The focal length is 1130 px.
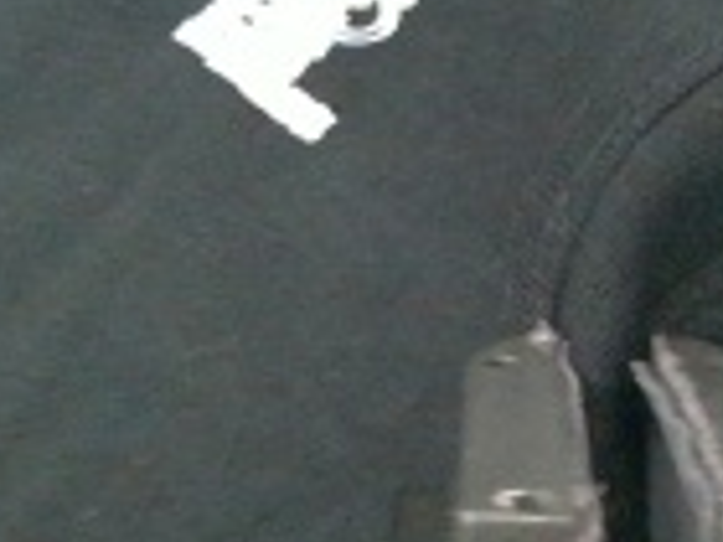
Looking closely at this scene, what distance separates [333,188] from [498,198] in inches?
1.21

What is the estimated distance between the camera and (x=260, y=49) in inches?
5.87

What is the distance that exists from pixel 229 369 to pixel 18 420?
0.023m

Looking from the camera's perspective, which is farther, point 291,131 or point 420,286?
point 291,131

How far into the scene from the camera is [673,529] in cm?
7.8

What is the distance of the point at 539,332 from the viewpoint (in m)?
0.099

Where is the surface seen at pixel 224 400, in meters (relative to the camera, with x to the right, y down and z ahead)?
(-0.015, 0.014, 0.126)

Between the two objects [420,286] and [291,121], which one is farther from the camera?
[291,121]

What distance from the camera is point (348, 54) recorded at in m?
0.144

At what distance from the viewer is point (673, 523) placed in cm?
7.8

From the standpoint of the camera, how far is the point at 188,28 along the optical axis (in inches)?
6.09

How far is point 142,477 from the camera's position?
12.1 cm

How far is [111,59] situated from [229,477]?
0.242ft

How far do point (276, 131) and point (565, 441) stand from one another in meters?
0.074

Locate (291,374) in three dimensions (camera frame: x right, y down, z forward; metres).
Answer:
(-0.007, 0.010, 0.113)

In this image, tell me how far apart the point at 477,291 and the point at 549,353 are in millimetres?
13

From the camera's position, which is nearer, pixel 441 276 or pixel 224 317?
pixel 441 276

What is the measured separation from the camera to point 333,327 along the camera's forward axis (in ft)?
0.372

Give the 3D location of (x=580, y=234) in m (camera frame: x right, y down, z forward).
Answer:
(0.019, -0.003, 0.098)

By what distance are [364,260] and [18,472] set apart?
0.140ft

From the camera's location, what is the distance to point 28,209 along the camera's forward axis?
0.152 meters
